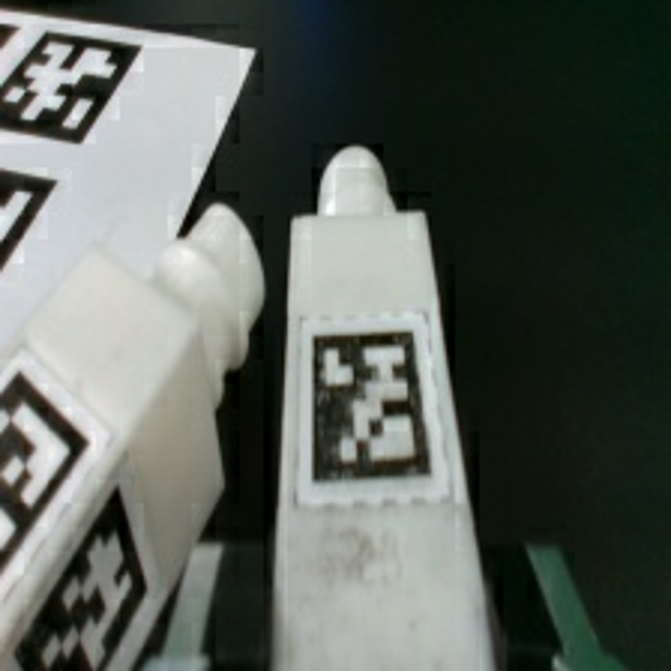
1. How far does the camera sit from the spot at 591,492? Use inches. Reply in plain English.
It's 4.5 inches away.
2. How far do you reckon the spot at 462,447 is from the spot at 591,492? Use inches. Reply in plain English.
1.2 inches
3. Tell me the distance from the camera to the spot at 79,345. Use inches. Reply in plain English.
Its depth is about 3.5 inches.
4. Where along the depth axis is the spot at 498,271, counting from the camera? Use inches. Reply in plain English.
Its depth is about 5.9 inches.
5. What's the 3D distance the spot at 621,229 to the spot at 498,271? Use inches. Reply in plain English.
Around 1.8 inches, point to point.
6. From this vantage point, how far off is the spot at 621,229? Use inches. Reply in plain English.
Its depth is about 6.3 inches.
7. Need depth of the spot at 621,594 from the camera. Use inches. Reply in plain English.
Maybe 4.1 inches.
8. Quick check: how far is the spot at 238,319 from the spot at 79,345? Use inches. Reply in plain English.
Roughly 1.3 inches.
